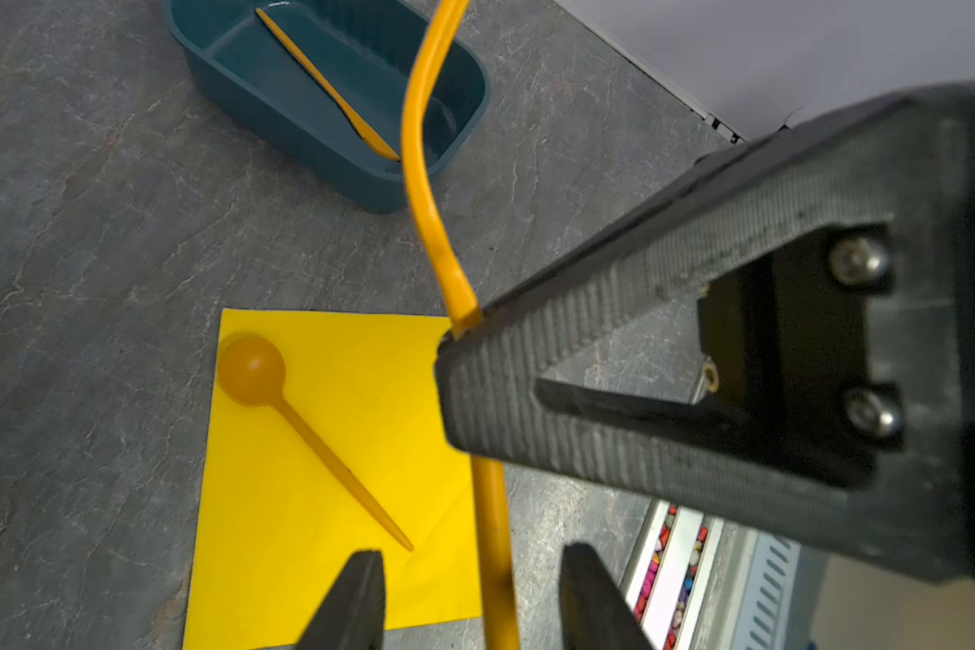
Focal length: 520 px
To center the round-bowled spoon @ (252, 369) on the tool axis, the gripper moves 5 inches to the left and 5 inches down.
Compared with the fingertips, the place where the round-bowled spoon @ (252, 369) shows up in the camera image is higher.
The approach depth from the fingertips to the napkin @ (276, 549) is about 6 inches.
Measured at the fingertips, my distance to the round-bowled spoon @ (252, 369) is 11 inches.
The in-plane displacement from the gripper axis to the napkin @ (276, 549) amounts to 5 inches to the left and 8 inches down.
